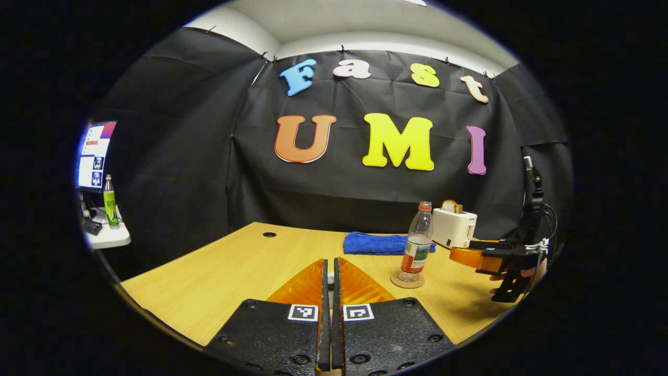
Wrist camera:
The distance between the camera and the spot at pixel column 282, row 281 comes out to 29 cm.
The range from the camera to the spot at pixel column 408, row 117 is 65 cm.
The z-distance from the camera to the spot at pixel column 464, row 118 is 57 cm.
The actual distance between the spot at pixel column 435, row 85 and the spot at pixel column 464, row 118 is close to 26 cm.
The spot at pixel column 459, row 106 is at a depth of 57 cm.
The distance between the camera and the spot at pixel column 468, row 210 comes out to 61 cm.
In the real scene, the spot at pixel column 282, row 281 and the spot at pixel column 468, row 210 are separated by 85 cm, point to point.
